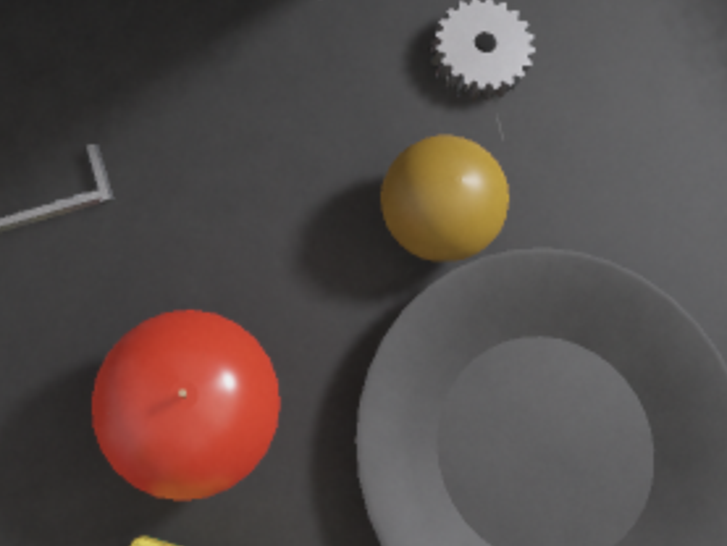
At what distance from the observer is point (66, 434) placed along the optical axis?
0.42 metres

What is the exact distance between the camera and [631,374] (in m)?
0.46

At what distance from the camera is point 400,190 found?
1.375 ft

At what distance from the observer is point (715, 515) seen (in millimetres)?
439

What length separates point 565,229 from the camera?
0.47 m

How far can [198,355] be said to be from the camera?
37.0 centimetres

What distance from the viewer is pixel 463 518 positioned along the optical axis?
0.43 meters

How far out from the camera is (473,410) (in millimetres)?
445
